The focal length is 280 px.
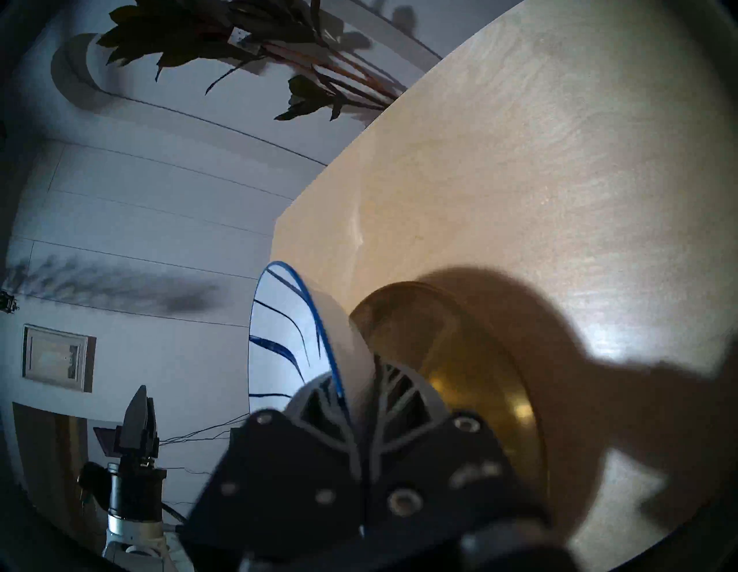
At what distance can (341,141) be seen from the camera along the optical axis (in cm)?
205.1

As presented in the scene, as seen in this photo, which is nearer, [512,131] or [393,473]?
[393,473]

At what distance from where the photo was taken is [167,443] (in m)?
1.837

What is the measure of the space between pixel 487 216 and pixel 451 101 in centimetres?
11.7

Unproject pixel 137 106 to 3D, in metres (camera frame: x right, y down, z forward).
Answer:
(-1.584, -1.251, 1.577)

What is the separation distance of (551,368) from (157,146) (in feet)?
8.474

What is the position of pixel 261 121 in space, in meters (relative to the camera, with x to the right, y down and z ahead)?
(-0.742, -1.175, 1.870)

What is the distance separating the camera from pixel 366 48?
3.632ft

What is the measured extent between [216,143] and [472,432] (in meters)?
2.379

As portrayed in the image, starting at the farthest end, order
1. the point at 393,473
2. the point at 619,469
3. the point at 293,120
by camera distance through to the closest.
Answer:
the point at 293,120 > the point at 619,469 > the point at 393,473

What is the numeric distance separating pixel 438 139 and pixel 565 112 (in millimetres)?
106

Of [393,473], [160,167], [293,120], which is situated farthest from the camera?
[160,167]

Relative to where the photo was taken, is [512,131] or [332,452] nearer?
[332,452]

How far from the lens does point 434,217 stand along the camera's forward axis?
0.706 feet

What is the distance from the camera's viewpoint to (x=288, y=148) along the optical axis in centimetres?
217.1

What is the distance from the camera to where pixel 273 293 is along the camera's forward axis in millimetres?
173

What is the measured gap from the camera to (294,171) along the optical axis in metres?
2.203

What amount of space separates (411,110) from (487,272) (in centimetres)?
19.4

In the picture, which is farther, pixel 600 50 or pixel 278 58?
pixel 278 58

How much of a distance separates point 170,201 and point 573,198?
258.9 cm

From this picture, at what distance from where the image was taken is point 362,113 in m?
1.526

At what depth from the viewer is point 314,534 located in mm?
48

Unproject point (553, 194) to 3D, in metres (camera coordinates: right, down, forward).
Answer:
(0.100, -0.049, 0.138)
